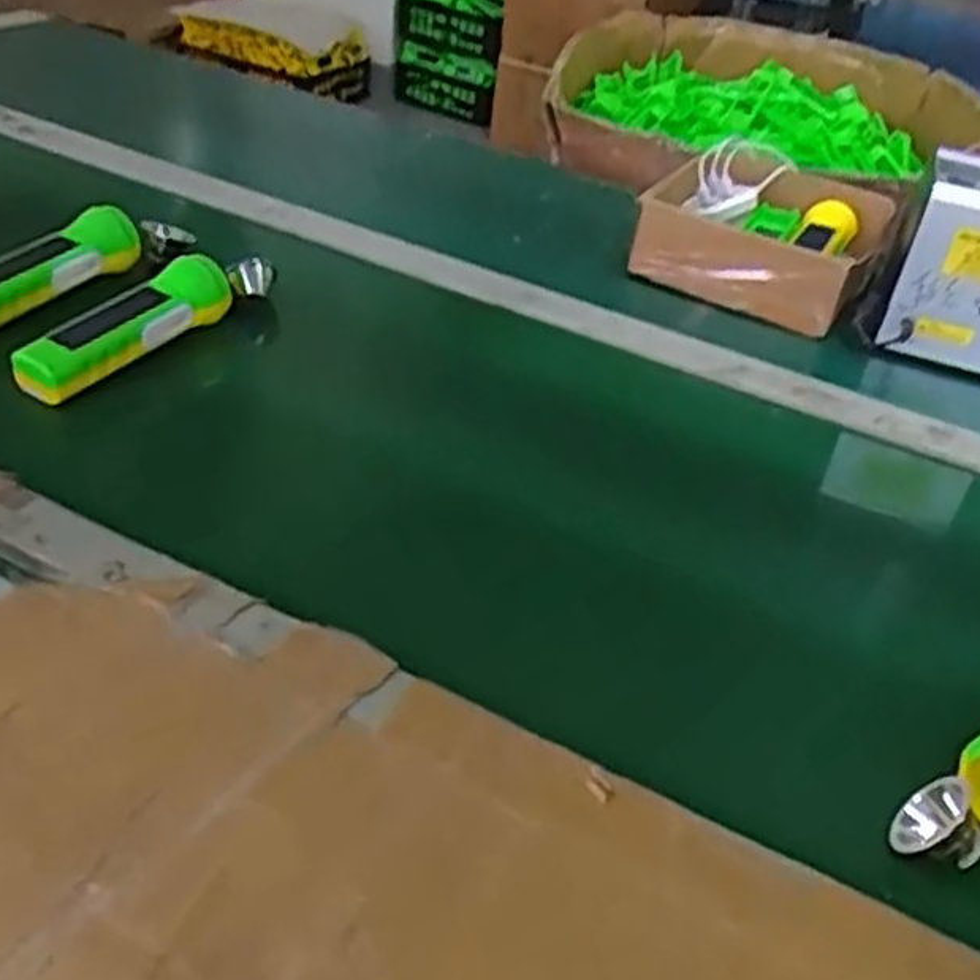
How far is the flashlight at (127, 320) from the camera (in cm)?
74.2
